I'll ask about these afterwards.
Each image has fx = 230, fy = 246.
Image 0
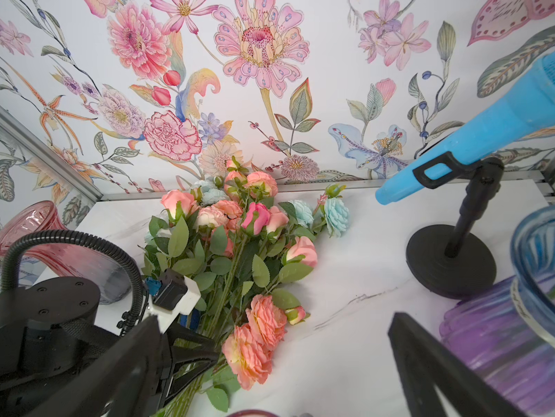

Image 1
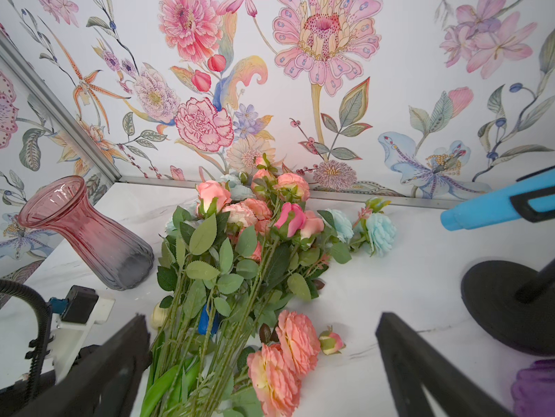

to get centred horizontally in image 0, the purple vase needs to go left.
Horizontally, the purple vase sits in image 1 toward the left.
